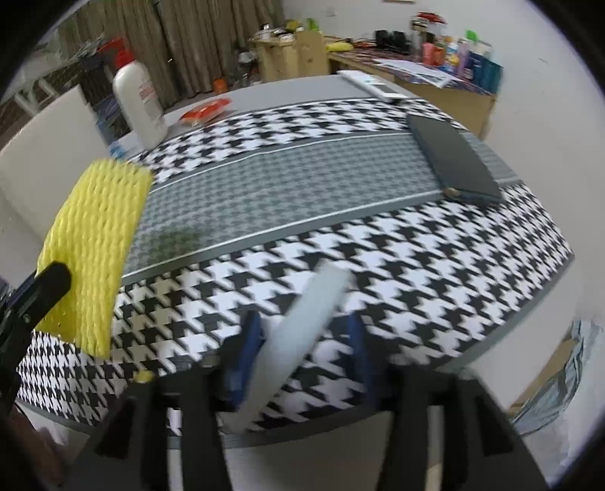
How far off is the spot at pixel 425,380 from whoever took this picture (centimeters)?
6.4 centimeters
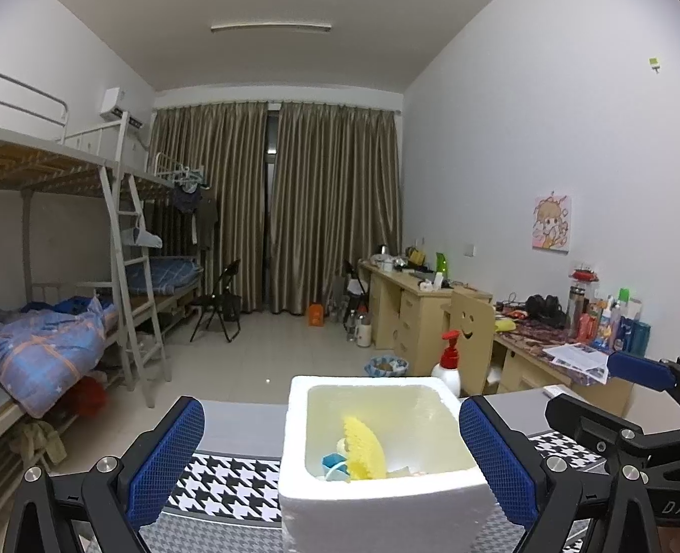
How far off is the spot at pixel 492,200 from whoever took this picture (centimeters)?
200.3 centimeters
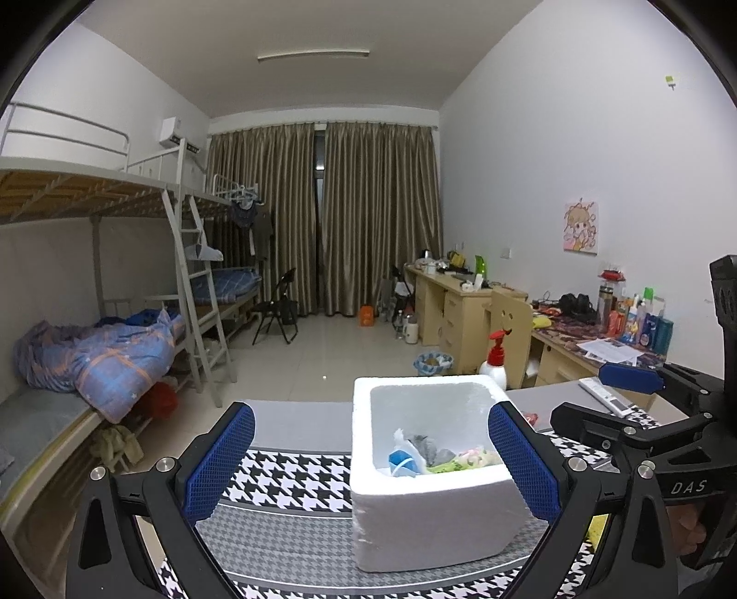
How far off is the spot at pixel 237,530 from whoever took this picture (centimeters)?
25.4 centimeters
